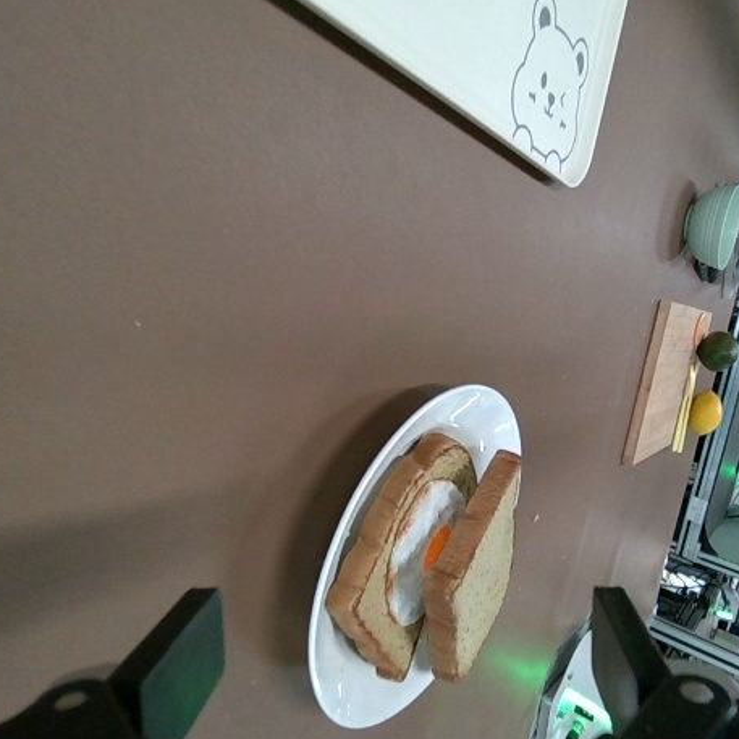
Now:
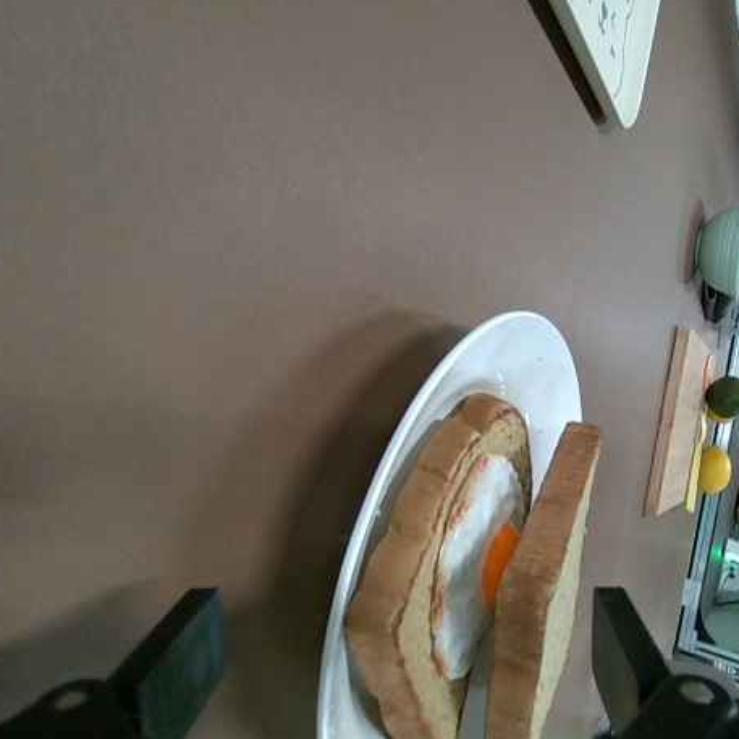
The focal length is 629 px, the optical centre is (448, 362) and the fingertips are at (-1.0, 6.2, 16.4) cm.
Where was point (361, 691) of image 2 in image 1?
[342, 634]
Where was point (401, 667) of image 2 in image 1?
[362, 626]
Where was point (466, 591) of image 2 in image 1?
[412, 574]
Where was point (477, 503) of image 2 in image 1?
[419, 519]
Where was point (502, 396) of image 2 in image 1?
[450, 433]
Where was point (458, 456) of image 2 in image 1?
[406, 490]
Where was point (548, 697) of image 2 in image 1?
[482, 633]
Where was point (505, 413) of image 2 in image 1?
[446, 450]
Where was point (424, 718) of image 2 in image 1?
[383, 650]
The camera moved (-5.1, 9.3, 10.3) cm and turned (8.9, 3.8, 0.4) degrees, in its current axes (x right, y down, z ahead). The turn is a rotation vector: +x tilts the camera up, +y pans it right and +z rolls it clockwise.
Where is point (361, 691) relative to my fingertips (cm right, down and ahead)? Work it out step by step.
Match in image 1: (342, 634)
Lens distortion: small
Corrected for the turn = (342, 634) rotated by (-8.9, -3.8, -0.4) degrees = (290, 765)
Disparity in y = 765 - 691 = 74 px
Pixels from centre = 765 - 362 = 403 px
Depth = (focal length × move down - pixels from centre × move ahead) / disparity = (629 × 9.3 - 403 × 10.3) / 74 = (5849.7 - 4150.9) / 74 = 1698.8 / 74 = 23.0 cm
Right of the camera = (x - centre x) × depth / focal length = (361 - 448) × 23.0 / 629 = -3.2 cm
Down from the camera = (y - centre y) × depth / focal length = (691 - 362) × 23.0 / 629 = 12.0 cm
From the fingertips = (right, down, depth) - fingertips = (-3.2, 12.0, 23.0) - (-1.0, 6.2, 16.4) = (-2.2, 5.8, 6.6) cm
If I closed now, would that point be between the fingertips? no
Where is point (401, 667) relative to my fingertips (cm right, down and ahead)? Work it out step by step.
Match in image 1: (362, 626)
Lens distortion: small
Corrected for the turn = (362, 626) rotated by (-8.9, -3.8, -0.4) degrees = (312, 755)
Disparity in x = 312 - 401 = -89 px
Pixels from centre = 312 - 448 = -136 px
Depth = (focal length × move right - pixels from centre × move ahead) / disparity = (629 × (-5.1) - (-136) × 10.3) / (-89) = (-3207.9 - (-1400.8)) / (-89) = -1807.1 / (-89) = 20.3 cm
Right of the camera = (x - centre x) × depth / focal length = (401 - 448) × 20.3 / 629 = -1.5 cm
Down from the camera = (y - centre y) × depth / focal length = (667 - 362) × 20.3 / 629 = 9.8 cm
From the fingertips = (right, down, depth) - fingertips = (-1.5, 9.8, 20.3) - (-1.0, 6.2, 16.4) = (-0.5, 3.6, 3.9) cm
If I closed now, would that point be between the fingertips? no
